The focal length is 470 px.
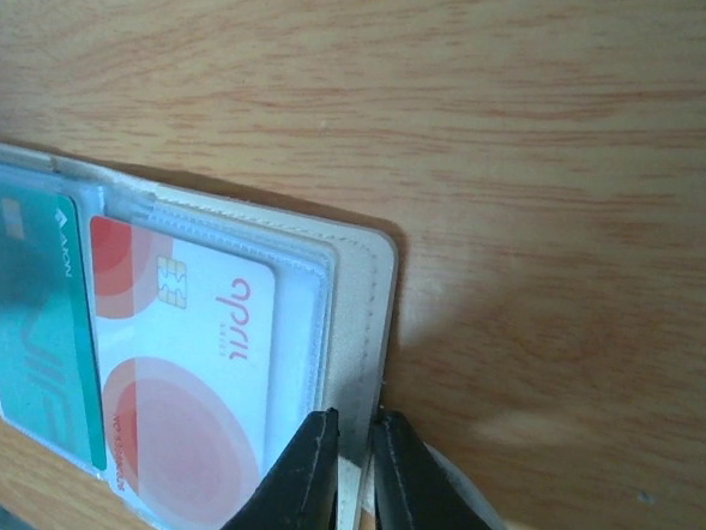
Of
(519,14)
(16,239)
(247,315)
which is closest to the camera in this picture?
(519,14)

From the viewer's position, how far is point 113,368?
125 millimetres

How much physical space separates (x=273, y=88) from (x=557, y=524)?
96mm

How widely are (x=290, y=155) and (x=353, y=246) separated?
22mm

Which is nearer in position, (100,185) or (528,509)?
(528,509)

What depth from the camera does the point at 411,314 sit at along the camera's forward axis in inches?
3.44

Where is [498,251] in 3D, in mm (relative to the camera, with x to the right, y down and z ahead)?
(24, -2, 77)

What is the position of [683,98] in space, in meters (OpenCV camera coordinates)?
(0.043, -0.021, 0.060)

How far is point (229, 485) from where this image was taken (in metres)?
0.115

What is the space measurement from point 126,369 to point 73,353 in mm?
22

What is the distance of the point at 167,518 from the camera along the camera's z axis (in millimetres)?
132

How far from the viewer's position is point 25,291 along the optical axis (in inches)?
5.36

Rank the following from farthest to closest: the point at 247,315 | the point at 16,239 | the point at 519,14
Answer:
the point at 16,239 > the point at 247,315 > the point at 519,14

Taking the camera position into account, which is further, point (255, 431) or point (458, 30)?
point (255, 431)

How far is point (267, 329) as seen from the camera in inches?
3.84

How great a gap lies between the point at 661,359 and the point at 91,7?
13.4 cm

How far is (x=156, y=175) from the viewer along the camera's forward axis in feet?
0.364

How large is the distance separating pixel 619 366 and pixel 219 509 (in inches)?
3.96

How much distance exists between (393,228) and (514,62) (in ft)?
0.107

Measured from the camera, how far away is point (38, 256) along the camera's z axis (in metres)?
0.128

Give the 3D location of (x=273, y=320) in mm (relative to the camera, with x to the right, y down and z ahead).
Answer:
(-16, 11, 97)

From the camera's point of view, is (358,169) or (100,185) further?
(100,185)

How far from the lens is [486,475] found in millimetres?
88
